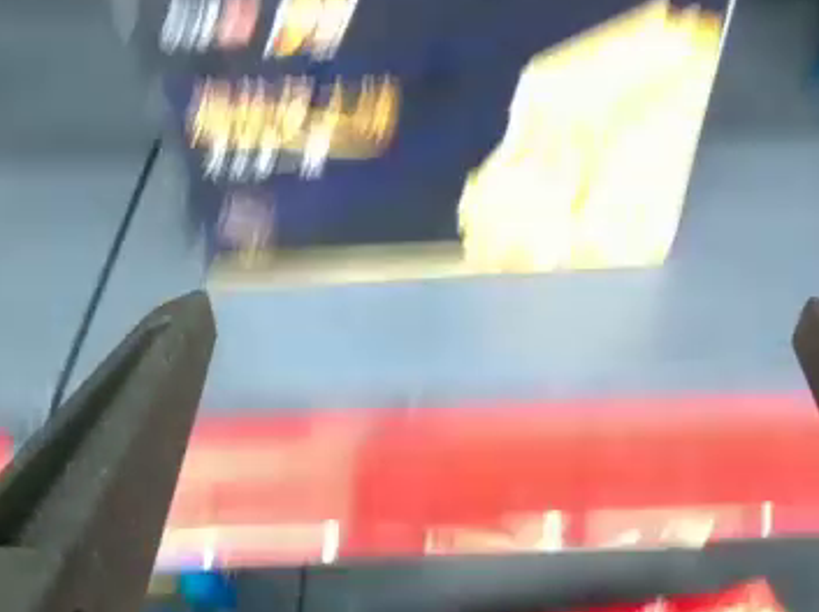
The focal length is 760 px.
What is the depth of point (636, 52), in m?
0.21
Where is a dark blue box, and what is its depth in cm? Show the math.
Location: (439, 124)
Endpoints: (170, 104), (708, 104)
Size in the image = 708 - 170 = 538 px
True size ≈ 15.2 cm
Depth = focal length × true size / size in the image = 760 × 15.2 / 538 = 21.5 cm
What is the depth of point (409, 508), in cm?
22.3
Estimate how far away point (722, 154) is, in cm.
30.6
